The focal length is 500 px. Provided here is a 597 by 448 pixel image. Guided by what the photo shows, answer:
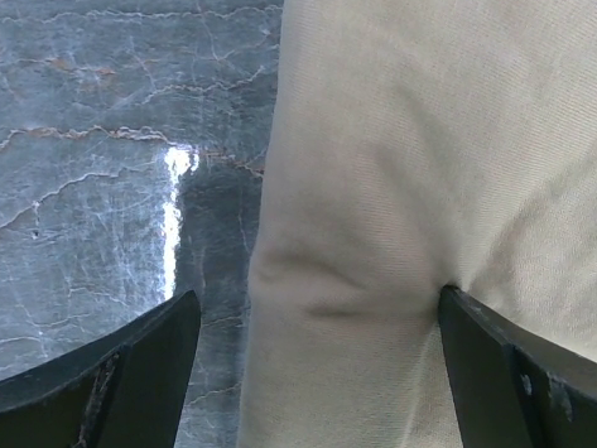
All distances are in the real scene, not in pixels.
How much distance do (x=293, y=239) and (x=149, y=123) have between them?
0.053m

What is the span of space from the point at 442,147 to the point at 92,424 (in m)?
0.107

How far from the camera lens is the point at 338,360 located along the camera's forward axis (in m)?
0.146

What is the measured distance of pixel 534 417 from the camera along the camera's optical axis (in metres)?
0.081

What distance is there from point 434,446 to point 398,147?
0.096m

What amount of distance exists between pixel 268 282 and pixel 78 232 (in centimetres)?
5.9

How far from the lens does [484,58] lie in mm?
132

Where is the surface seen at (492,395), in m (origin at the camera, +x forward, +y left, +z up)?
(0.101, -0.041, -0.036)

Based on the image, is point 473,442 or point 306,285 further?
point 306,285

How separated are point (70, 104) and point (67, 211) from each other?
0.031 m

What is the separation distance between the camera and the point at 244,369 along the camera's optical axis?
152 mm

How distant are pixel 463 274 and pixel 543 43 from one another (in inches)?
2.63

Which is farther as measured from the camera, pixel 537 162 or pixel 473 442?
pixel 537 162

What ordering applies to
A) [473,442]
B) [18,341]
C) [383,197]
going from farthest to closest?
[18,341] → [383,197] → [473,442]

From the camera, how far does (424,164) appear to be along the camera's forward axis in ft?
0.448

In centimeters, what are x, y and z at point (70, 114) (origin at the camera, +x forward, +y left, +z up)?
(14.4, 6.5, 3.1)

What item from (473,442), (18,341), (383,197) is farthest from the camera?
(18,341)

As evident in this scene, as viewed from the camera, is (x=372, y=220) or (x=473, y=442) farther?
(x=372, y=220)

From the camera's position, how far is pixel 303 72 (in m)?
0.134

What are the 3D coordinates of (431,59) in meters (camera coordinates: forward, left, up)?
(0.132, -0.035, 0.044)

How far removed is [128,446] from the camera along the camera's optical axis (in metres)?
0.096

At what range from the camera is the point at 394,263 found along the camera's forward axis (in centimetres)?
14.0

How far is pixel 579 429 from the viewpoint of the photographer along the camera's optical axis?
0.066 metres
